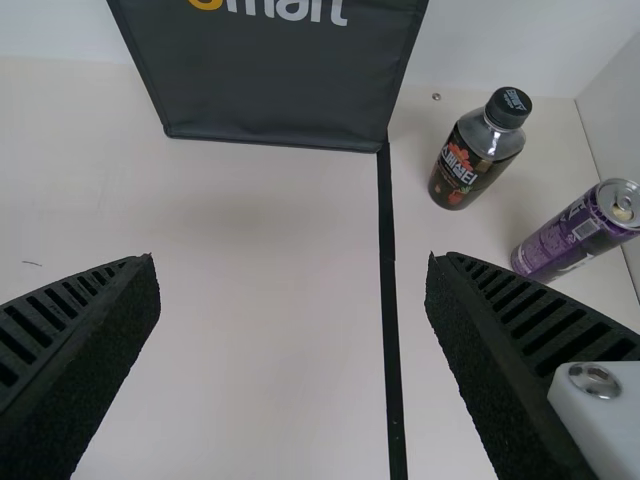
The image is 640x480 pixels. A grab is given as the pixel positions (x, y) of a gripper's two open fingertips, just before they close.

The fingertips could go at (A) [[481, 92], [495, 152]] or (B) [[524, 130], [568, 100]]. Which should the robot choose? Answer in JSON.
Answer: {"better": "A", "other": "finger_hits_object"}

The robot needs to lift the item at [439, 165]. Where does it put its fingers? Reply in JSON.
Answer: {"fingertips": [[459, 102], [532, 150]]}

